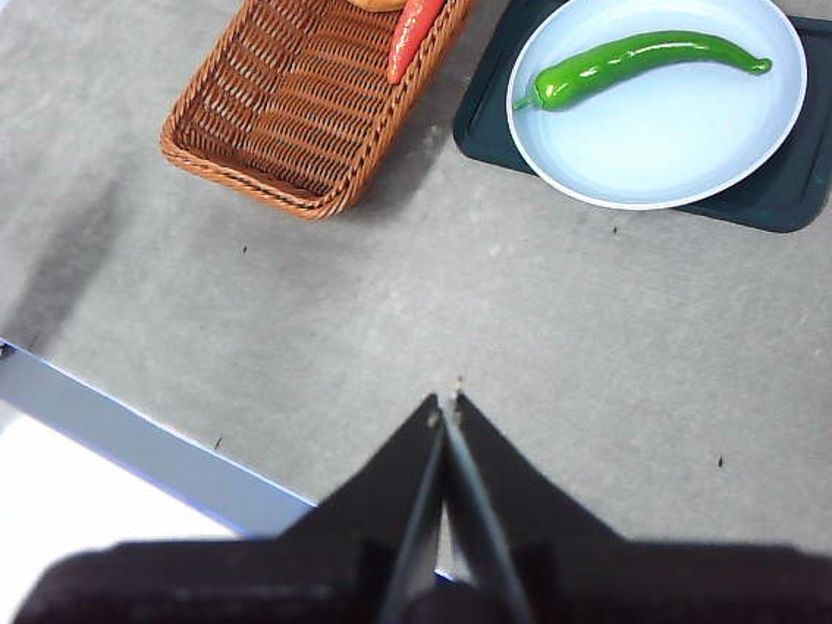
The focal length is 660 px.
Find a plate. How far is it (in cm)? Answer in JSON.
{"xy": [674, 134], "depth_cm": 46.9}
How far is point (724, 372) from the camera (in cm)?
41.1
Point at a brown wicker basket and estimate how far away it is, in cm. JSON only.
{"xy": [289, 116], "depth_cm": 57.3}
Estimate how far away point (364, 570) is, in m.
0.06
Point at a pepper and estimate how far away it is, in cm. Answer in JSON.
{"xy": [583, 75], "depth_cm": 47.7}
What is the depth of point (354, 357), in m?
0.49
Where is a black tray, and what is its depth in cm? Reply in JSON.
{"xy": [781, 197], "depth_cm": 43.5}
